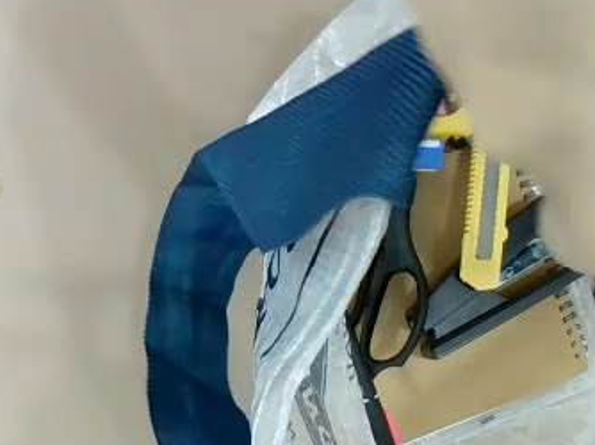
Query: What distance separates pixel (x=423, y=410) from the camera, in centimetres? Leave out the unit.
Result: 38.7
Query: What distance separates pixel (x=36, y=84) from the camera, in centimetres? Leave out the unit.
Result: 37.7
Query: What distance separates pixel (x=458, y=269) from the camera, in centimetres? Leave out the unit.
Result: 35.7
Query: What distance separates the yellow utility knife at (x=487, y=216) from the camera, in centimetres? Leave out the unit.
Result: 35.5
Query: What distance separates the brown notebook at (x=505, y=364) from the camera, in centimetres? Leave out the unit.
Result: 39.7
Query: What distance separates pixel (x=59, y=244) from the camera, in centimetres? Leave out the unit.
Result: 37.0
